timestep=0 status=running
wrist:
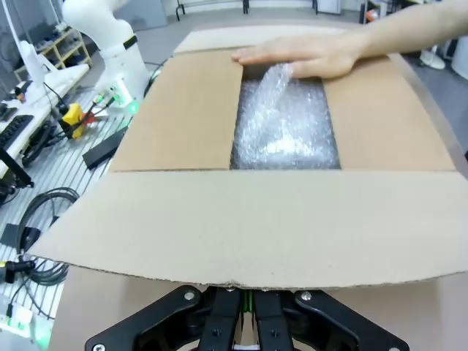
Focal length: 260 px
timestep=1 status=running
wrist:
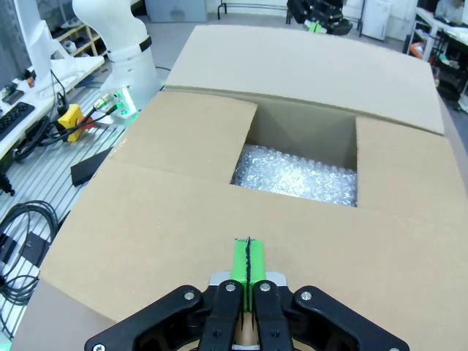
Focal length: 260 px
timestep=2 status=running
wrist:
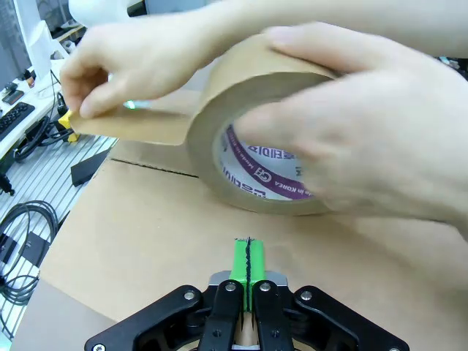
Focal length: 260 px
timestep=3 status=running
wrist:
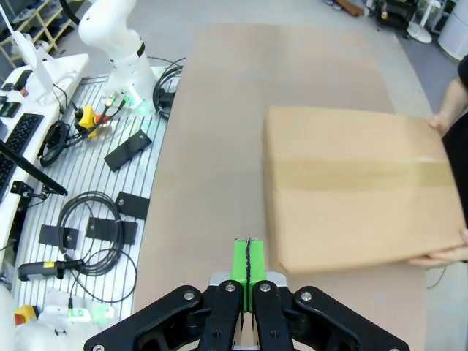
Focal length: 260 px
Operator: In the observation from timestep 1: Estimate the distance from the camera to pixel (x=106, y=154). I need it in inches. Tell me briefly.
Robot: Estimated at 22.6 inches.
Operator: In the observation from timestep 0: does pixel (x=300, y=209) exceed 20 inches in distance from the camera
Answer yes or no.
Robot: No.
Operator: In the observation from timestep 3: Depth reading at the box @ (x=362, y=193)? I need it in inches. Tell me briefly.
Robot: Maybe 13.7 inches.
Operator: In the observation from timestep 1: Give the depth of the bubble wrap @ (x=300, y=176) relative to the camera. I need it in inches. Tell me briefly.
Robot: Looks like 9.6 inches.
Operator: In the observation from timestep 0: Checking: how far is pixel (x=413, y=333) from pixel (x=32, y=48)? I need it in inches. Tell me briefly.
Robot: About 48.5 inches.
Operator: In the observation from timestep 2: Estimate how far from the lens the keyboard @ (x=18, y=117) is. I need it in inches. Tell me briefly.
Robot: 24.6 inches.
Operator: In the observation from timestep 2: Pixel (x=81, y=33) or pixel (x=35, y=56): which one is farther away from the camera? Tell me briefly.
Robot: Pixel (x=81, y=33).
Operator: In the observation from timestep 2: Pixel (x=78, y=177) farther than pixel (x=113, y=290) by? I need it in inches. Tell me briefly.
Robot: 11.2 inches more distance.
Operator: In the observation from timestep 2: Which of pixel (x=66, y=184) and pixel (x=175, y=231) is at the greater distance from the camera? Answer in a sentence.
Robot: That's pixel (x=66, y=184).
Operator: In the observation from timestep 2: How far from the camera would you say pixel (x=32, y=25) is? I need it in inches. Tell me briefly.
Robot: Roughly 22.5 inches from the viewpoint.
